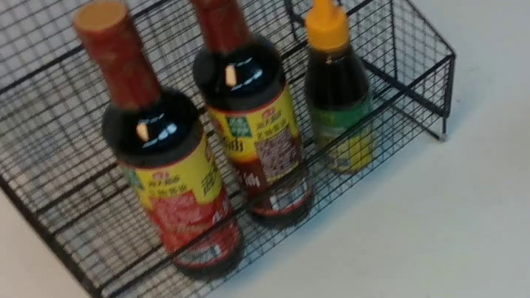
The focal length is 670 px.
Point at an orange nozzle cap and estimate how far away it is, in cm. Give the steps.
Pixel: (327, 20)
Endpoints: (305, 20), (345, 13)
Size in the image = √((345 − 305)² + (20 − 13)²) = 41 px
Real size ≈ 3.0 cm
Distance from the camera = focal length × real size ÷ size in the image = 670 × 3.0 ÷ 41 = 49.0 cm
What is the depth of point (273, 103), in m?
0.461
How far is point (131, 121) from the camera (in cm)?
41.0
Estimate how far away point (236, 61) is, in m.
0.434
